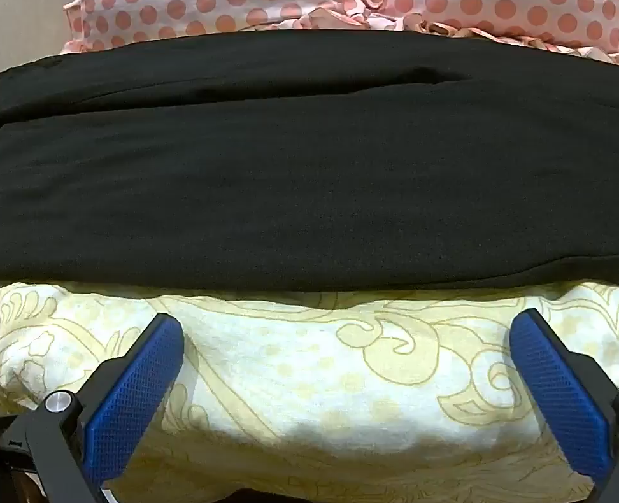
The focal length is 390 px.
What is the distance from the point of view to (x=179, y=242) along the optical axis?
14.6 centimetres

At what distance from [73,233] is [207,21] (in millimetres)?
410

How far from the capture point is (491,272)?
122 millimetres

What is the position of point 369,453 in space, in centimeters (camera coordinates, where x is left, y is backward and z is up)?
(-1.5, -10.0, -5.7)

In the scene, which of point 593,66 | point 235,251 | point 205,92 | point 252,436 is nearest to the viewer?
point 252,436

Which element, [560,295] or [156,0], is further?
[156,0]

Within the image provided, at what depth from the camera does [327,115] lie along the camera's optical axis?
0.720 feet

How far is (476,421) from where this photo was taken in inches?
3.81

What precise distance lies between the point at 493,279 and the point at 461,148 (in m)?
0.088

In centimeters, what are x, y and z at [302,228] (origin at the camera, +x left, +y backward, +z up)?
(0.3, -14.8, 0.8)

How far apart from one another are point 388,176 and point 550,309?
9.0 centimetres

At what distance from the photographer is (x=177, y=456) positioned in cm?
11.3

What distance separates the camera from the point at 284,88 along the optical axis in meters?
0.254

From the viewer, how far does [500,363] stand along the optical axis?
105mm

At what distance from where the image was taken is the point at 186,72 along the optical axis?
0.277 meters

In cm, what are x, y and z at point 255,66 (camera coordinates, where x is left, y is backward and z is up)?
(4.3, -27.1, 13.6)

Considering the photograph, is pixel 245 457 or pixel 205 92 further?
pixel 205 92

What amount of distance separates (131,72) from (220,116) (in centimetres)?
13.9

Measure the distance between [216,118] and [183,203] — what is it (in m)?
0.087

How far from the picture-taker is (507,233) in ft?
0.438

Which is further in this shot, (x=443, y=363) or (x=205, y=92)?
(x=205, y=92)

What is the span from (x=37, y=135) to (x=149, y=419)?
0.263 m

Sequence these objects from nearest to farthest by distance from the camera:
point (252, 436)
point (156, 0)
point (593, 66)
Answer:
point (252, 436), point (593, 66), point (156, 0)
